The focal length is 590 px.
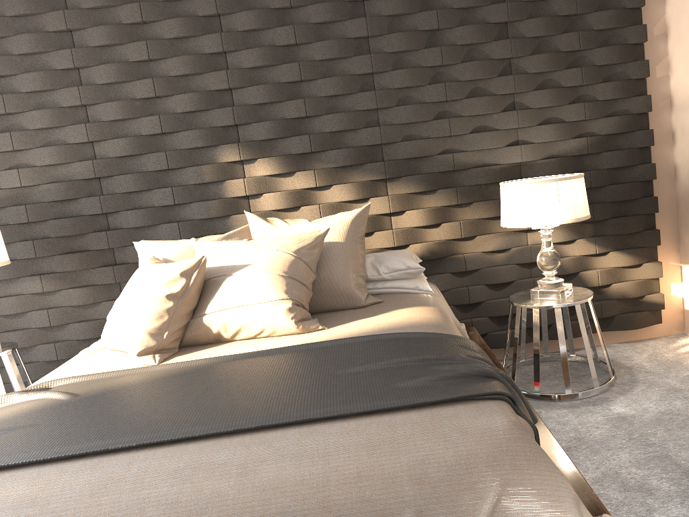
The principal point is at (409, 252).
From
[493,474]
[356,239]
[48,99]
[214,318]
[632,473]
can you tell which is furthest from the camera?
[48,99]

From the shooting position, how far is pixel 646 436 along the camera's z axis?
8.21 ft

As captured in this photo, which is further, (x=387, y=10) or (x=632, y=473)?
(x=387, y=10)

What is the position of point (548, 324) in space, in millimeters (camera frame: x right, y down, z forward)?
(841, 439, 3600)

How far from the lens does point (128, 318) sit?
2.32 metres

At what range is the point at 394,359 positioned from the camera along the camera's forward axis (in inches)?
74.0

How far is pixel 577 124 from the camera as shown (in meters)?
3.49

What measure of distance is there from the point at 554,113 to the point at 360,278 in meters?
1.57

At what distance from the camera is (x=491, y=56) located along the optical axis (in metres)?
3.39

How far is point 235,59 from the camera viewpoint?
10.8ft

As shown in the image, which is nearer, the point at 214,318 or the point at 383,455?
the point at 383,455

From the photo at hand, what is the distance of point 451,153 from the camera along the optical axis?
11.3 ft

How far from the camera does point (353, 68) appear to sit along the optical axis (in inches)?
131

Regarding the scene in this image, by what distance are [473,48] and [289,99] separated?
3.57ft

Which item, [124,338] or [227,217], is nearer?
[124,338]

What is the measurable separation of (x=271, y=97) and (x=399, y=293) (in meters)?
1.32

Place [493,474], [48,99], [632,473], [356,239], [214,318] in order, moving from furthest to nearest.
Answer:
[48,99]
[356,239]
[214,318]
[632,473]
[493,474]

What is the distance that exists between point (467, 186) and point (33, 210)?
244 cm

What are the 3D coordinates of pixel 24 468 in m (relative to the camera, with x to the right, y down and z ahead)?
(-0.99, 0.56, 1.53)

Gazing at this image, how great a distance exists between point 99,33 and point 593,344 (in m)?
3.20

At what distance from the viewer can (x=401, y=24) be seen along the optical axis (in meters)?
3.34

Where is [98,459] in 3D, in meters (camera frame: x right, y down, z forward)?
(-0.80, 0.53, 1.52)

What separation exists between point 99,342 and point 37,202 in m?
1.02
